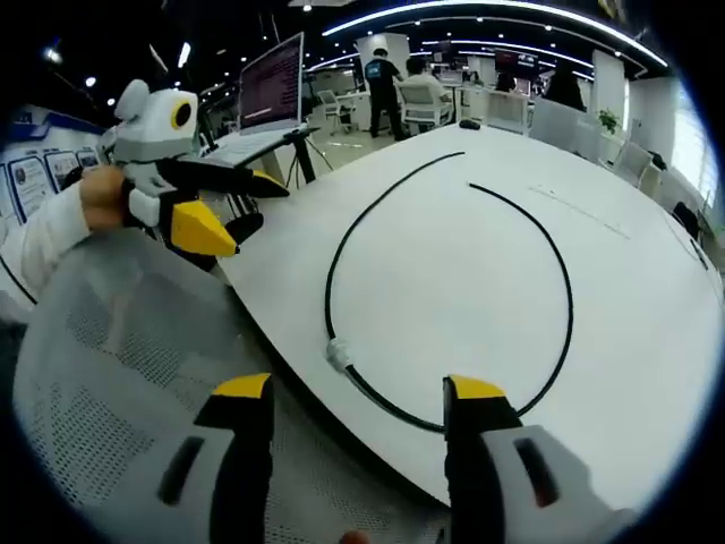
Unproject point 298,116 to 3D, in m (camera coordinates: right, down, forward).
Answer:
(-0.138, -0.341, 0.424)

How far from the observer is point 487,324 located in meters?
0.230

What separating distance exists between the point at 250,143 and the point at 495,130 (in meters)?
0.984

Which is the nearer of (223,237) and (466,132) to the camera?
(223,237)

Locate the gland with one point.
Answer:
(338, 355)

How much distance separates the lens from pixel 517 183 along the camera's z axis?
0.438m

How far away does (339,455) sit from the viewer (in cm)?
17.0

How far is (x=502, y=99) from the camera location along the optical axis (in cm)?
140.0

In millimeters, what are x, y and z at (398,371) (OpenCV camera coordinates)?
(35, 94, 215)

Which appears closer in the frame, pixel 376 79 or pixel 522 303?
pixel 522 303

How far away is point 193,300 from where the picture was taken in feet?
0.815

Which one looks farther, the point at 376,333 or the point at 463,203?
the point at 463,203

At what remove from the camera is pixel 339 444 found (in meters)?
0.178

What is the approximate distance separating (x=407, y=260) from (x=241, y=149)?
0.446 meters

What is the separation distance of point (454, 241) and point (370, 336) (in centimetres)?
18.8

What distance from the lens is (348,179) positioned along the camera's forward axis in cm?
53.5

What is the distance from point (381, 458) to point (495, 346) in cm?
15.7

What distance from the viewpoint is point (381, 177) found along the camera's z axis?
0.519 meters
